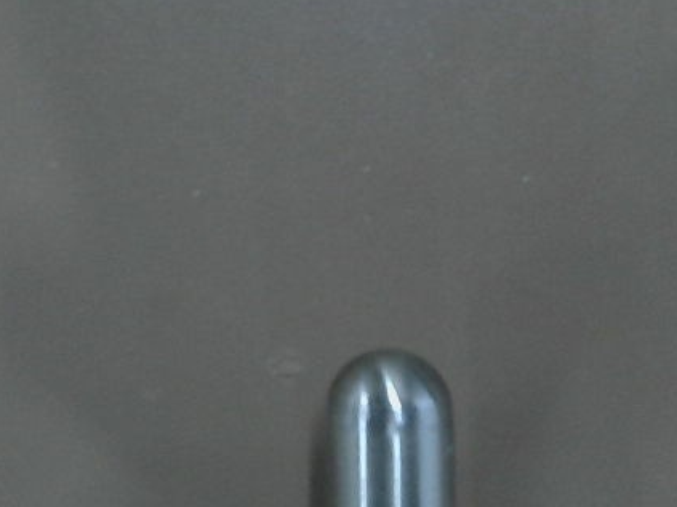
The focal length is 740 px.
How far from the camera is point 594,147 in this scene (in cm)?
16.8

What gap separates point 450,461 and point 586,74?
91 millimetres

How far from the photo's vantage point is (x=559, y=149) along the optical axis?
0.550ft

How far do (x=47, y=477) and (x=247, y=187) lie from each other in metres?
0.085

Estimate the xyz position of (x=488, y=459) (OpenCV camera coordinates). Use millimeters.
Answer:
(35, 48, 173)

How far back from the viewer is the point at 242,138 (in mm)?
170

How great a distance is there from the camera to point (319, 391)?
0.174 meters

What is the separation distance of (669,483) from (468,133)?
0.305 feet

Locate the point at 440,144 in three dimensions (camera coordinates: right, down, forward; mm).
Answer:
(23, -25, 169)

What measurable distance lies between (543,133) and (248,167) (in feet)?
0.222

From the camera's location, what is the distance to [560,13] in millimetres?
165

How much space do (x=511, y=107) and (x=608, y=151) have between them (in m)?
0.024

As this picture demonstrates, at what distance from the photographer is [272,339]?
17.4 centimetres

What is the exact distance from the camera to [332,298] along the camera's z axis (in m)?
0.172

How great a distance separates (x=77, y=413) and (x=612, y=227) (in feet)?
0.432

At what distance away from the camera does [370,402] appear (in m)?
0.157

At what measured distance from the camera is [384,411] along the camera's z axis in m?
0.155

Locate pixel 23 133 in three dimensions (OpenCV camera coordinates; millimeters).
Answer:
(-74, -28, 171)
